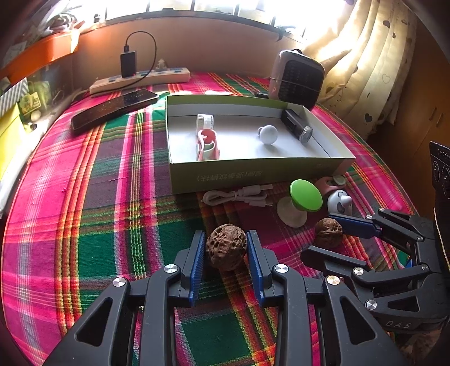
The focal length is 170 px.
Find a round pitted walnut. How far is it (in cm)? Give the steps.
Location: (226, 247)
Opposite edges: (206, 251), (247, 243)
Size in the image = √((247 - 206)² + (251 - 243)²) = 42 px
Real size ≈ 2.6 cm
Distance from the camera = focal length × real size / size in the image = 170 × 2.6 / 42 = 10.5 cm
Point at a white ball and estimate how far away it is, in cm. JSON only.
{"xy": [269, 134], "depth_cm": 20.6}
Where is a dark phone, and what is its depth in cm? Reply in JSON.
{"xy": [112, 108], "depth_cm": 21.4}
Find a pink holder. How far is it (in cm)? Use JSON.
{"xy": [207, 144], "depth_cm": 17.9}
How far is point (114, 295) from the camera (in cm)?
5.4
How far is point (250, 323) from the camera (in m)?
0.092
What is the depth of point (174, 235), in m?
0.126
